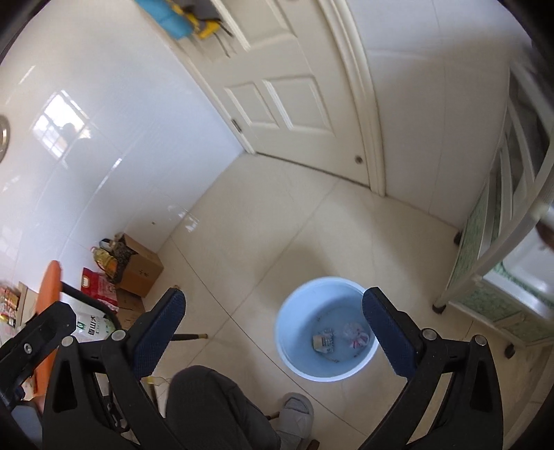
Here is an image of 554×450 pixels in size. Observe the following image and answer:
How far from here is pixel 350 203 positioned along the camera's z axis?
34.79 inches

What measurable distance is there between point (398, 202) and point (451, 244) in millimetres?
292

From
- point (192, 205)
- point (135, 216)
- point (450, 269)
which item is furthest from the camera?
point (192, 205)

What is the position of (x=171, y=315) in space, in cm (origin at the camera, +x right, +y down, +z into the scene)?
(-4.9, 4.3, 9.0)

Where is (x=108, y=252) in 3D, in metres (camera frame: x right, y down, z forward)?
(-0.982, 0.153, 1.003)

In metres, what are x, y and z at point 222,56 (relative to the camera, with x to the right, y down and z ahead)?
(-0.216, -0.748, 0.692)

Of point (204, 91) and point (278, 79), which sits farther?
point (204, 91)

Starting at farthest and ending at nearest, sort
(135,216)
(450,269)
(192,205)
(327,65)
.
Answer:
1. (192,205)
2. (135,216)
3. (450,269)
4. (327,65)

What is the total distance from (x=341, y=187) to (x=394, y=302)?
22.18 inches

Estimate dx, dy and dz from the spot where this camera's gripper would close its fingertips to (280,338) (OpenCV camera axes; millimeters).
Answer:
(19, 232, 337)

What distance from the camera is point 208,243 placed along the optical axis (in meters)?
1.13

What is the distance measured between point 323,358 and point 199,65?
1.40 meters

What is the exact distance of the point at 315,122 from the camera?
76.6 cm

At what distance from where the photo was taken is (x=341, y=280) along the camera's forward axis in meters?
0.47

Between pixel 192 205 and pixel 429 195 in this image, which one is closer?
pixel 429 195

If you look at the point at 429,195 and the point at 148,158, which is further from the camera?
the point at 148,158

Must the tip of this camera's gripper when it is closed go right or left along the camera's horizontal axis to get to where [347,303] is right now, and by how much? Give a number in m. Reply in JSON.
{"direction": "right", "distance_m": 0.226}

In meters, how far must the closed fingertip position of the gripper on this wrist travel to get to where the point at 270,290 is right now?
0.74

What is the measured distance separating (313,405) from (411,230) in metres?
0.73

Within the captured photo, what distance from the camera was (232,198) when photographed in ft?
4.06

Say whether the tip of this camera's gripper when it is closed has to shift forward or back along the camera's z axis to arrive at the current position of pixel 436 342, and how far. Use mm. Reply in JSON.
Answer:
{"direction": "back", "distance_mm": 74}

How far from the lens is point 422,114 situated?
1.303 feet

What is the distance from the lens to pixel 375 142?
0.61 metres

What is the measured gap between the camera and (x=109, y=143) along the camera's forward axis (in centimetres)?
83.6

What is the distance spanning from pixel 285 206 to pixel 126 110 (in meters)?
1.02

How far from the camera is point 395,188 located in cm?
73.6

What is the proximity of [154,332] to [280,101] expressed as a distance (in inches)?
36.09
